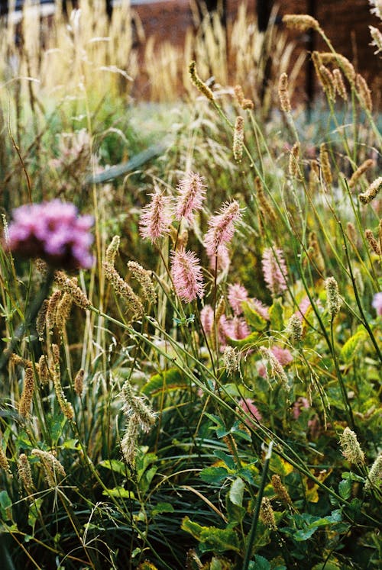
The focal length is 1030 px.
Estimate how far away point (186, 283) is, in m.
0.949
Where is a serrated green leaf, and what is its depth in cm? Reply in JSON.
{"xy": [164, 382], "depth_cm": 109.9}
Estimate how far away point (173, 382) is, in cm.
118.3
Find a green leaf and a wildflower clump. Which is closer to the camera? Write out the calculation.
Green leaf: pixel (212, 537), depth: about 98.0 cm
Wildflower clump: pixel (52, 234), depth: about 66.2 cm
Comparison: 66.2 < 98.0
Answer: wildflower clump
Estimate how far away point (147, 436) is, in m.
1.239
